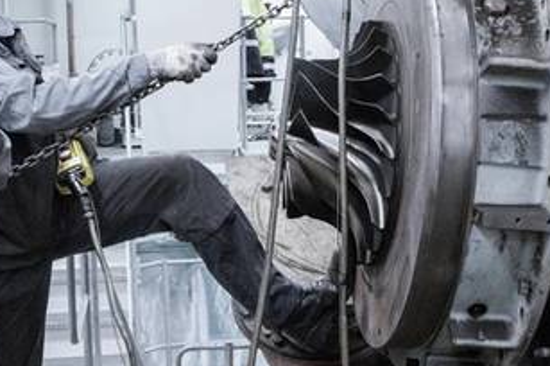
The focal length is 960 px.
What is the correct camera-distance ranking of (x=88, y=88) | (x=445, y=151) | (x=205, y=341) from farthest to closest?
(x=205, y=341) > (x=88, y=88) > (x=445, y=151)

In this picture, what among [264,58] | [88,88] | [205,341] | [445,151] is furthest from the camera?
[264,58]

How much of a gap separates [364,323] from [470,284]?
0.28m

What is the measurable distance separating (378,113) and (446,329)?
1.04 feet

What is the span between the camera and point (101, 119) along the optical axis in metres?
1.87

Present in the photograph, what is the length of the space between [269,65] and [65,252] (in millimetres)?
5145

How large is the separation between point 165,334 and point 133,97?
1942 millimetres

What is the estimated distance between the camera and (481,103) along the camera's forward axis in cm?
116

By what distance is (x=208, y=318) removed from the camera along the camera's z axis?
3808 millimetres

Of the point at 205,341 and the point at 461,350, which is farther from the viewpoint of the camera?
the point at 205,341

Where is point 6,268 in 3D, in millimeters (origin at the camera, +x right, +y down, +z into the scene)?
(-573, 180, 2074)

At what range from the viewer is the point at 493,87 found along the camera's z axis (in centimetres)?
116

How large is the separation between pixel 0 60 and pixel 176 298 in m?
2.01

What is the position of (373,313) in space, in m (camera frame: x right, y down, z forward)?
(0.14, 0.19, 1.41)

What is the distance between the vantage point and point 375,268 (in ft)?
4.60

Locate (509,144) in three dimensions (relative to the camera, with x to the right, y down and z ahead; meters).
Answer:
(0.28, -0.05, 1.17)

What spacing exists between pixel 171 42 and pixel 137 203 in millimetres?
1357

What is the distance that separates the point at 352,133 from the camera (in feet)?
4.79

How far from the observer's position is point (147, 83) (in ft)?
6.04

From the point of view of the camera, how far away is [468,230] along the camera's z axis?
3.89 ft

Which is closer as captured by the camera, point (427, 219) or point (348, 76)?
point (427, 219)

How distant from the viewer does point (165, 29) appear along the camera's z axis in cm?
335

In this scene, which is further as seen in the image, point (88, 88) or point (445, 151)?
point (88, 88)
